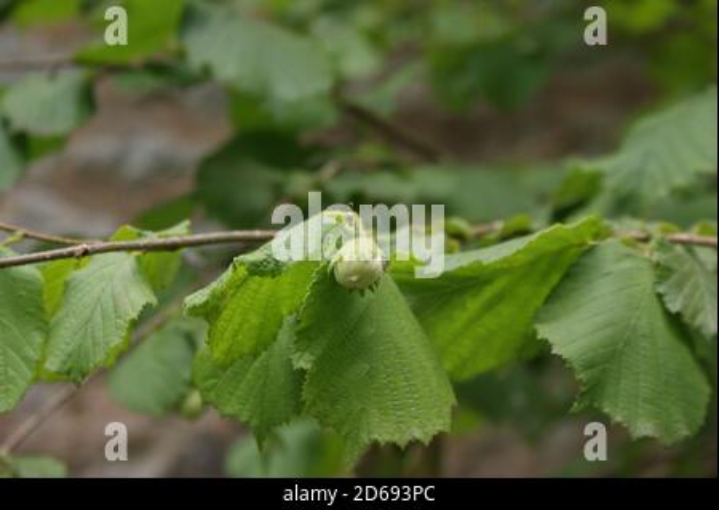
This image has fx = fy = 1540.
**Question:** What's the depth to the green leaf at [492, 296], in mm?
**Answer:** 524

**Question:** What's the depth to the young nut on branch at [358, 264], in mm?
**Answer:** 441

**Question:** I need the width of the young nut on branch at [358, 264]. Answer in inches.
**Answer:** 0.6

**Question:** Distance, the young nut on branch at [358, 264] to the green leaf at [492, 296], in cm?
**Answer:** 9.6

